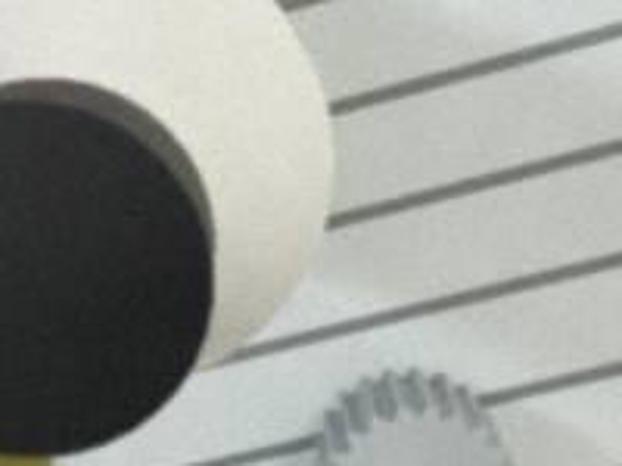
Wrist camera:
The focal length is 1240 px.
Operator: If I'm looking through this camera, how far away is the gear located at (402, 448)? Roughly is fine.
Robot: 25 cm.
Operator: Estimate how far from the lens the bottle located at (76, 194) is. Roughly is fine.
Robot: 10 cm.
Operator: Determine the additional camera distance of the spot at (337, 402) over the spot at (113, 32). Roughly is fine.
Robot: 15 cm.
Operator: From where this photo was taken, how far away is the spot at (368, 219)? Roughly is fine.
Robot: 25 cm.
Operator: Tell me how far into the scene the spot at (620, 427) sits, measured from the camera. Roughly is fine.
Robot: 27 cm.
